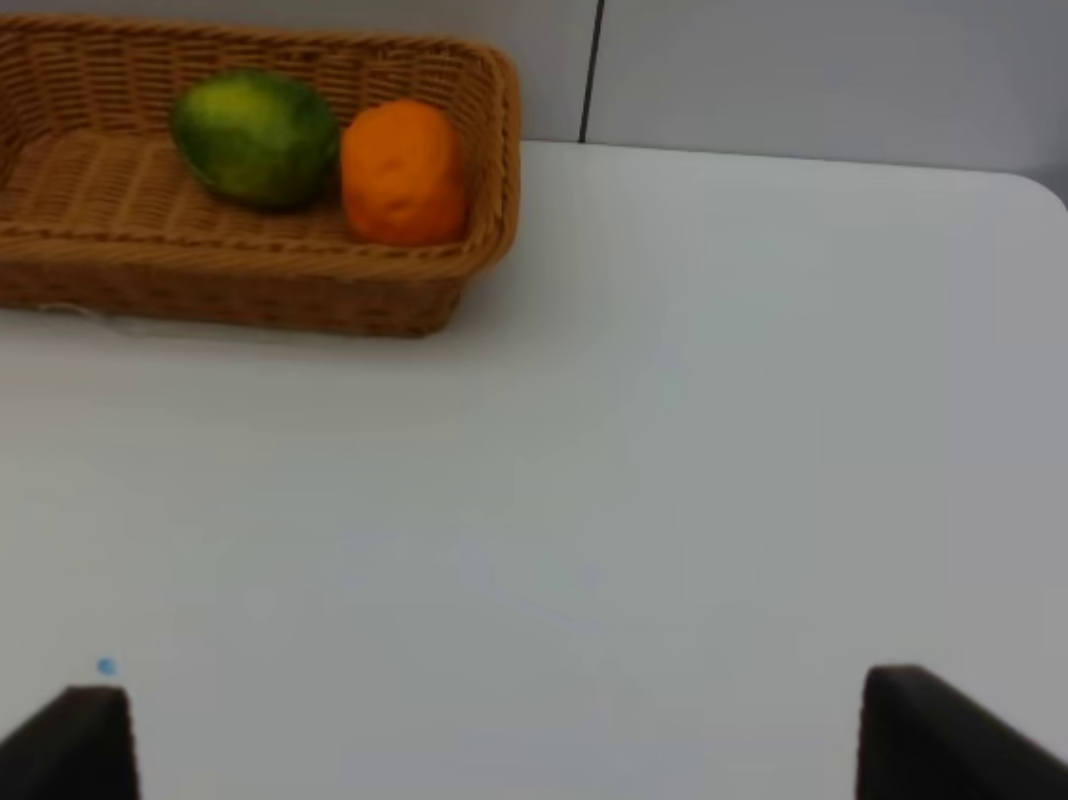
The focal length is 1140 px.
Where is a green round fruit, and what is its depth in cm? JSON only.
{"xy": [253, 137], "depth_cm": 55.0}
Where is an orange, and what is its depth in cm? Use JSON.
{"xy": [405, 173], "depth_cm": 52.2}
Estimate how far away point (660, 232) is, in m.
0.614
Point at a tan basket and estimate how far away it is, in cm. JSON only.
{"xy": [173, 285], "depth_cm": 52.0}
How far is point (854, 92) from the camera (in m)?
0.625
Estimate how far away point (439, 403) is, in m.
0.524
